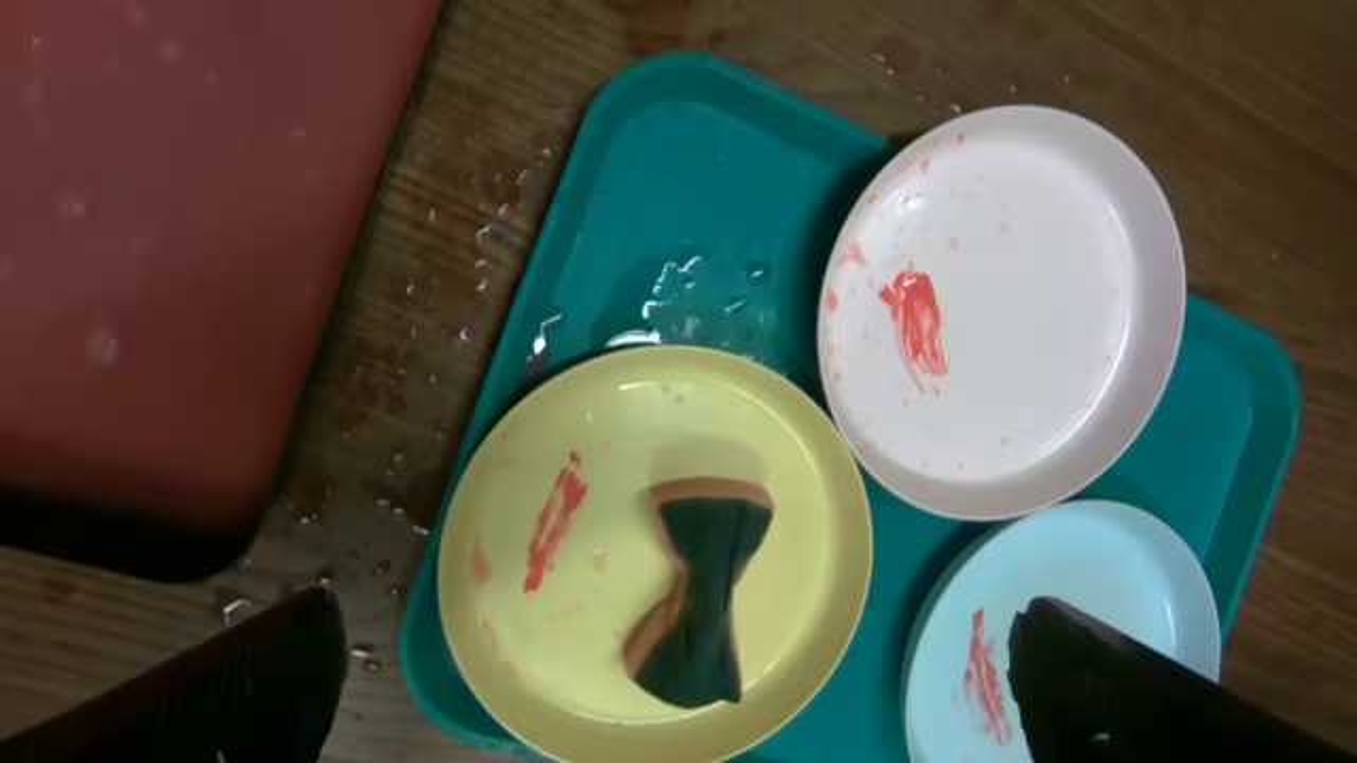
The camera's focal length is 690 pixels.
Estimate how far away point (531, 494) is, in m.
0.294
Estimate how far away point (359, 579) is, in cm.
28.3
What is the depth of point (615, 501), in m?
0.302
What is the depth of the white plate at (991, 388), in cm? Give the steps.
Actual size: about 18.8 cm
Edge pixels: (1001, 109), (1001, 518)
Apparent size = 518 - 109 = 409 px
Depth = focal length * actual size / apparent size = 690 * 18.8 / 409 = 31.7 cm
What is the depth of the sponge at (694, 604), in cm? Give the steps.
Actual size: about 9.4 cm
Edge pixels: (677, 704), (716, 480)
Apparent size = sqrt((716 - 677)^2 + (704 - 480)^2) = 227 px
Depth = focal length * actual size / apparent size = 690 * 9.4 / 227 = 28.6 cm
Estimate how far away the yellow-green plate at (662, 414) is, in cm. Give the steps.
Actual size: about 18.7 cm
Edge pixels: (442, 555), (870, 555)
Apparent size = 870 - 442 = 428 px
Depth = focal length * actual size / apparent size = 690 * 18.7 / 428 = 30.1 cm
